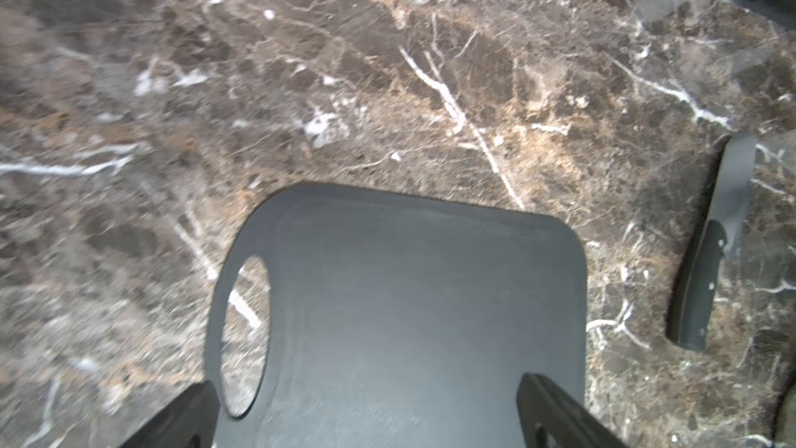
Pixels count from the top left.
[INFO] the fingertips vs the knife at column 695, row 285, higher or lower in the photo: lower
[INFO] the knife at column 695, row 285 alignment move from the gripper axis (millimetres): 330 to the right and 94 down
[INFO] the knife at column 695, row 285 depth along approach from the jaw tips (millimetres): 177
